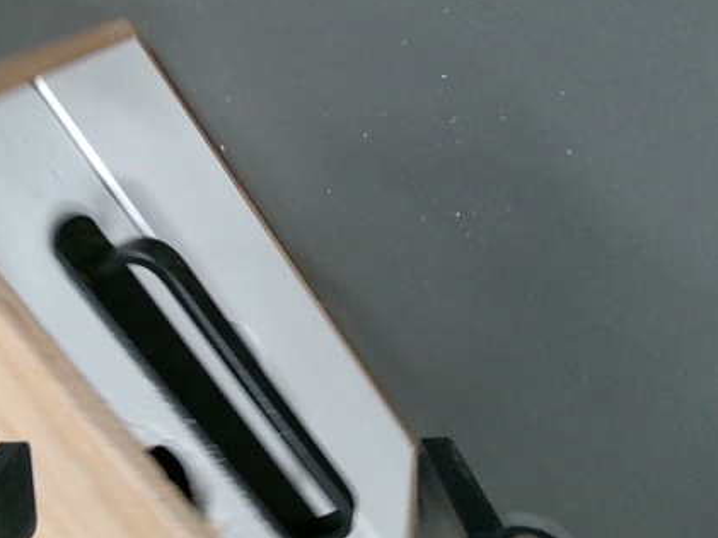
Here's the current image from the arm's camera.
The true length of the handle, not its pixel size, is 18.1 cm.
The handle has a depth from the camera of 25.7 cm.
